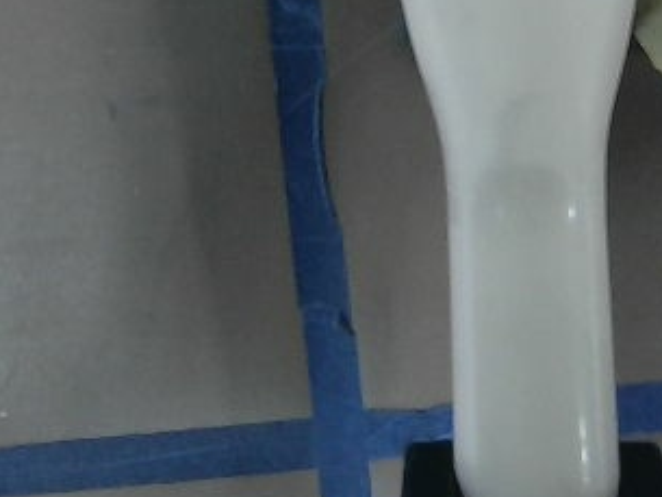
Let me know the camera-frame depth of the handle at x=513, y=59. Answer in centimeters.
I'd estimate 13.6 cm.
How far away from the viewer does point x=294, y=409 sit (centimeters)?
It's about 20.4 cm away.
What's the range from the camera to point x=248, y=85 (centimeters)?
The camera is 19.7 cm from point x=248, y=85.
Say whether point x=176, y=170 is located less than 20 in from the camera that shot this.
yep
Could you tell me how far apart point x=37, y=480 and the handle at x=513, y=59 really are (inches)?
Somewhere around 5.2 in.
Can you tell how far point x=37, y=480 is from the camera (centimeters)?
The camera is 21.2 cm from point x=37, y=480.
